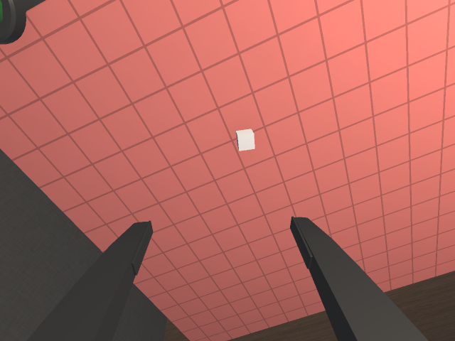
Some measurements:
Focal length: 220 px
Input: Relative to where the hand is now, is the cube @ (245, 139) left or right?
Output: Right.
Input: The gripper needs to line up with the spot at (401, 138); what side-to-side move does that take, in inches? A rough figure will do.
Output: Right: 13 in.
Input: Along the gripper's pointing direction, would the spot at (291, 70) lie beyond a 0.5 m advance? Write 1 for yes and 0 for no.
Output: 0
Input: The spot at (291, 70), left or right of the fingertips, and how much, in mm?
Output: Right: 110 mm.
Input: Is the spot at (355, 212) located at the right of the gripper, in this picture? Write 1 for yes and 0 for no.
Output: 1
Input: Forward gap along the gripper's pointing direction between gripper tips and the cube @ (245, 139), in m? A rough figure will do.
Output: 0.24 m.
